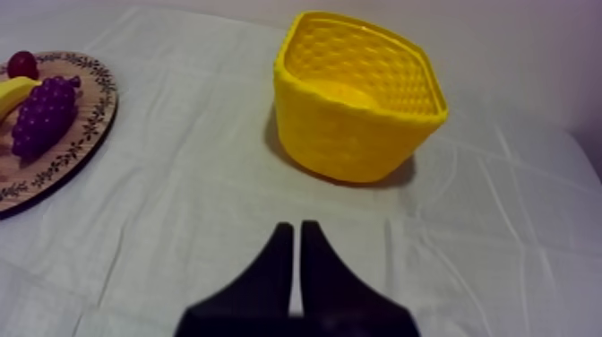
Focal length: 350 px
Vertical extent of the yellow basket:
0.109 m
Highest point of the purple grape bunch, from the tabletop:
0.051 m
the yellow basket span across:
0.160 m
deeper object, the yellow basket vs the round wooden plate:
the yellow basket
